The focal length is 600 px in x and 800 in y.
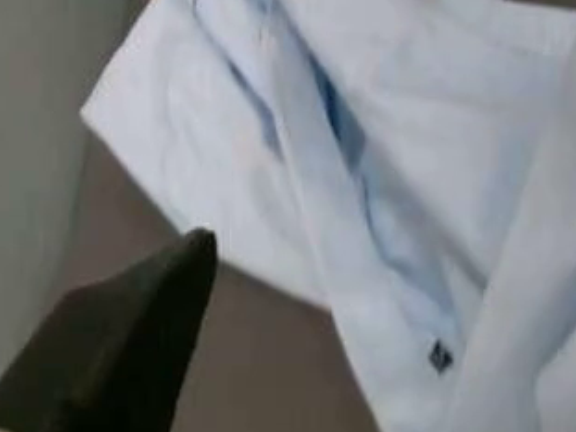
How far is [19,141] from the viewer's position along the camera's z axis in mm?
662

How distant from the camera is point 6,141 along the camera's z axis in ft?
2.13

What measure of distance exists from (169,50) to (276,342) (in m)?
0.20

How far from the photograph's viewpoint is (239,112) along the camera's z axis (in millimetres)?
446

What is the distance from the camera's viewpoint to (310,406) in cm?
35.9

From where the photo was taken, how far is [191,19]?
1.602 ft

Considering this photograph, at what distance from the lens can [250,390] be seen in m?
0.39

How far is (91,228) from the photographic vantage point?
2.156 feet

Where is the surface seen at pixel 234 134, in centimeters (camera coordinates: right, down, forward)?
(-3.6, -4.3, 44.5)

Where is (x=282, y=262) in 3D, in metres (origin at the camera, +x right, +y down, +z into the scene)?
(-0.002, 0.024, 0.412)

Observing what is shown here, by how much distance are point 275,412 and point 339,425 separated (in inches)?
1.80

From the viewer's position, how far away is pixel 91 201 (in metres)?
0.68
